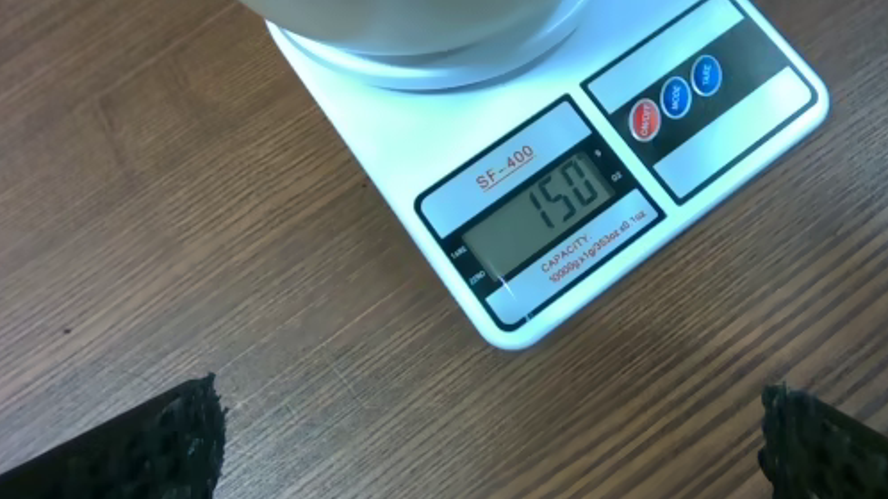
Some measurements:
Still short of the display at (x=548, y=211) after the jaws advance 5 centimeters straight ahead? yes
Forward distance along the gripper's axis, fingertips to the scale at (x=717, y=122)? 12.6 centimeters along the approach axis.
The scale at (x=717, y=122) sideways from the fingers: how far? Maybe 7.4 centimeters right.
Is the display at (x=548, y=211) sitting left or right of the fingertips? The answer is right.
